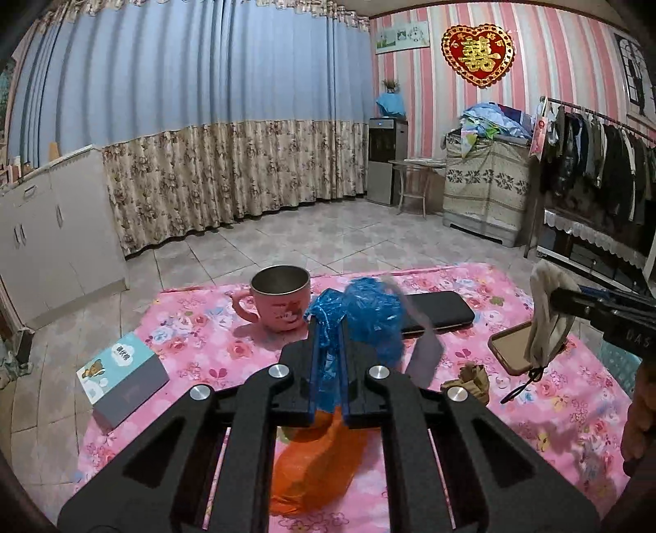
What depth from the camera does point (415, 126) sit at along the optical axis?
2529mm

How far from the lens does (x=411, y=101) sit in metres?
2.43

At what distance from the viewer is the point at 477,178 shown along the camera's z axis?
1.79 metres

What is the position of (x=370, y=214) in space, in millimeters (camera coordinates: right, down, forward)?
(425, -466, 2499)

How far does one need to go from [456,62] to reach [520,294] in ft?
9.13

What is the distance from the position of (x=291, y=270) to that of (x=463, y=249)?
5.735 ft

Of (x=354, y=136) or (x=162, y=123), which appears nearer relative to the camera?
(x=162, y=123)

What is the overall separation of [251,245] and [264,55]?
184.6 cm

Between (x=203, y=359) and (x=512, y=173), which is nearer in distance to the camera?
(x=203, y=359)

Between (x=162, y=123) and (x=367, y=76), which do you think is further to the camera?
(x=367, y=76)

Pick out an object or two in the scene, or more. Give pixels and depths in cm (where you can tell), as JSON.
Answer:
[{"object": "orange plastic bag", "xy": [320, 458], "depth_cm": 17.3}, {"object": "pink mug", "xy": [281, 303], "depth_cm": 30.1}, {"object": "black phone", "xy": [438, 313], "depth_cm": 33.9}, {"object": "pink flowered table", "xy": [204, 349], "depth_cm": 29.9}, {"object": "crumpled blue plastic bag", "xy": [364, 320], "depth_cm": 12.9}, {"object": "small box", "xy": [122, 376]}]

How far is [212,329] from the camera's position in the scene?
0.34 metres

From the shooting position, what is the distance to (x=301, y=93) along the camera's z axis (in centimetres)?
219.0

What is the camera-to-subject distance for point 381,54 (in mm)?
2404

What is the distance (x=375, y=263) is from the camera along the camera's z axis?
1551 mm

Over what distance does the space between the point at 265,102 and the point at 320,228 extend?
1.34 m

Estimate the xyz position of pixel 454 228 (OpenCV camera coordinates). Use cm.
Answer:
(117.5, -29.5, 215.1)

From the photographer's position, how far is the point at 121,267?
1248 millimetres
